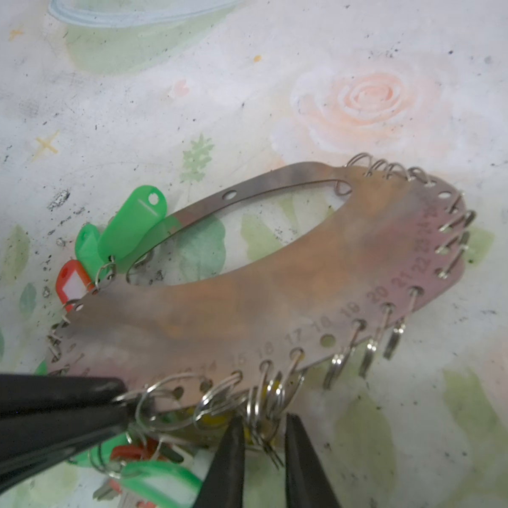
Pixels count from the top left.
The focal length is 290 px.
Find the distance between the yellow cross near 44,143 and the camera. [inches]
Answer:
9.1 inches
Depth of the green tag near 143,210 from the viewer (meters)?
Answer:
0.162 meters
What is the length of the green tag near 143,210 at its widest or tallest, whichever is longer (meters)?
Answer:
0.044 meters
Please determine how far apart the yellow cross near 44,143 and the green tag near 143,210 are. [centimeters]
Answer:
14.4 centimeters
